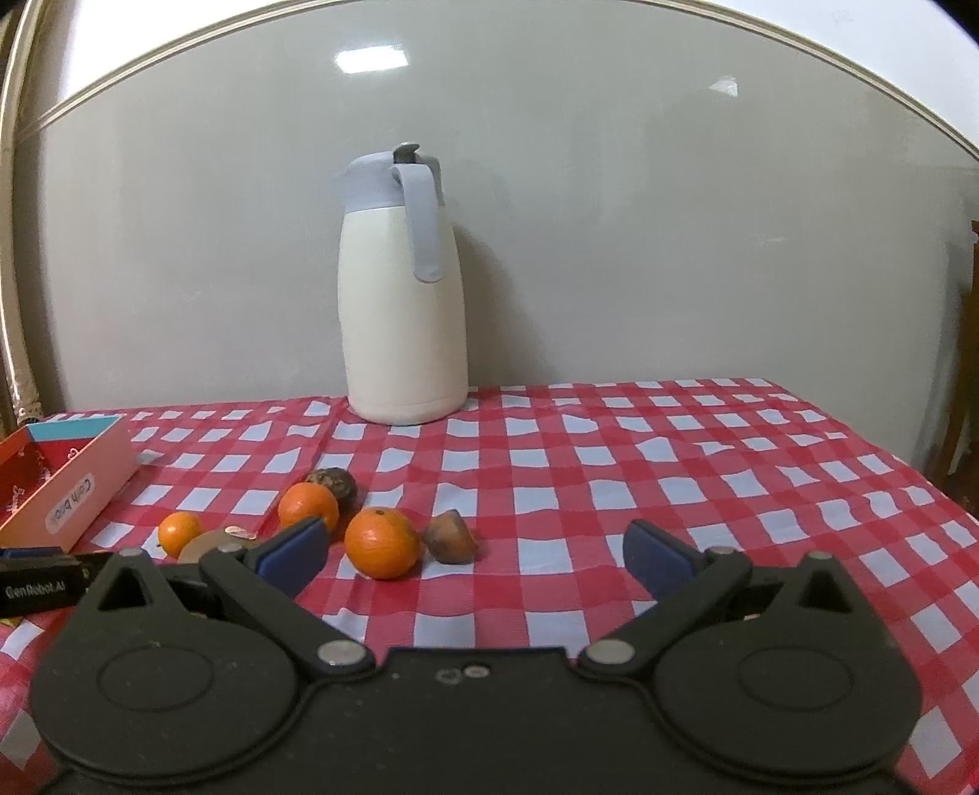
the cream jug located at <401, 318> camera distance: 40.6cm
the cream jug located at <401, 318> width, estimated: 12.2cm
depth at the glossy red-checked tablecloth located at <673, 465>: 34.7cm
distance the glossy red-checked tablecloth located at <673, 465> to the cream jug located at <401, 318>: 26.9cm
